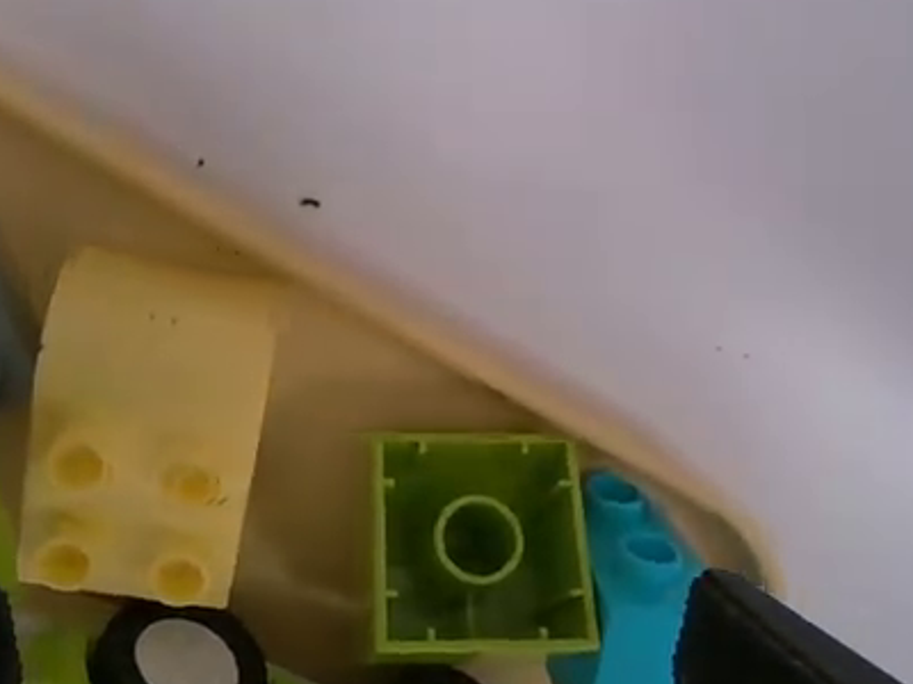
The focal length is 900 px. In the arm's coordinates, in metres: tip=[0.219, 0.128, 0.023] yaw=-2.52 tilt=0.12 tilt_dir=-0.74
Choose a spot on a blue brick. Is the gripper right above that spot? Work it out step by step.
Blue brick: at (642, 625)
Where the gripper would land: (358, 405)
Gap right in the picture ≈ 0.040 m
Gap up in the picture ≈ -0.021 m
Picture right, in the arm's axes = (cos(yaw), sin(yaw)) = (cos(-2.52), sin(-2.52)) = (-0.813, -0.582)
Picture up, in the arm's axes = (-sin(yaw), cos(yaw)) = (0.582, -0.813)
Move = gap right * picture right + gap up * picture up = 0.040 * (-0.813, -0.582) + (-0.021) * (0.582, -0.813) = (-0.045, -0.006) m
Target = tip + move = (0.219, 0.128) + (-0.045, -0.006) = (0.174, 0.122) m
Distance to move = sqrt((-0.045)^2 + (-0.006)^2) = 0.045 m
Lined up (within 0.02 m)? 0.045 >= 0.02, so no
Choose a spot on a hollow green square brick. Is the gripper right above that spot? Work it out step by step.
Hollow green square brick: at (480, 548)
Where the gripper would land: (358, 405)
Gap right in the picture ≈ 0.019 m
Gap up in the picture ≈ -0.018 m
Picture right, in the arm's axes = (cos(yaw), sin(yaw)) = (cos(-2.52), sin(-2.52)) = (-0.813, -0.582)
Picture up, in the arm's axes = (-sin(yaw), cos(yaw)) = (0.582, -0.813)
Move = gap right * picture right + gap up * picture up = 0.019 * (-0.813, -0.582) + (-0.018) * (0.582, -0.813) = (-0.026, 0.004) m
Target = tip + move = (0.219, 0.128) + (-0.026, 0.004) = (0.193, 0.132) m
Distance to move = sqrt((-0.026)^2 + 0.004^2) = 0.026 m
Lined up (within 0.02 m)? 0.026 >= 0.02, so no
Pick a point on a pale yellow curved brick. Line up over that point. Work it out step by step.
Pale yellow curved brick: at (149, 422)
Where the gripper would land: (358, 405)
Gap right in the picture ≈ -0.029 m
Gap up in the picture ≈ 0.008 m
Picture right, in the arm's axes = (cos(yaw), sin(yaw)) = (cos(-2.52), sin(-2.52)) = (-0.813, -0.582)
Picture up, in the arm's axes = (-sin(yaw), cos(yaw)) = (0.582, -0.813)
Move = gap right * picture right + gap up * picture up = -0.029 * (-0.813, -0.582) + 0.008 * (0.582, -0.813) = (0.028, 0.010) m
Target = tip + move = (0.219, 0.128) + (0.028, 0.010) = (0.247, 0.138) m
Distance to move = sqrt(0.028^2 + 0.010^2) = 0.030 m
Lined up before the move (within 0.02 m)? 0.030 >= 0.02, so no
